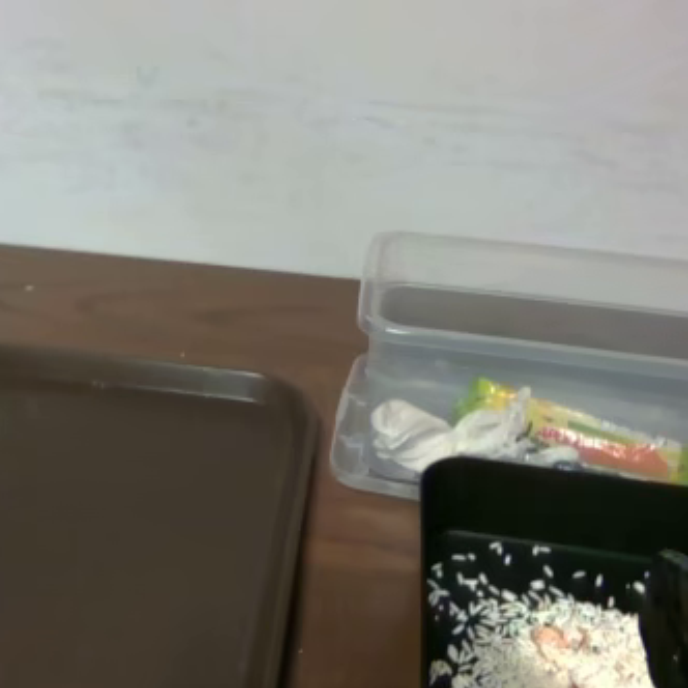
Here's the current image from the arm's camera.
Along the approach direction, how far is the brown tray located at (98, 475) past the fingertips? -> roughly 23.2 cm
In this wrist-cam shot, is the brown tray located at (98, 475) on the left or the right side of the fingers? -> left
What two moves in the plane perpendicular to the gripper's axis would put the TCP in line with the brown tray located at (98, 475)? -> left by 10.8 cm, then down by 13.0 cm
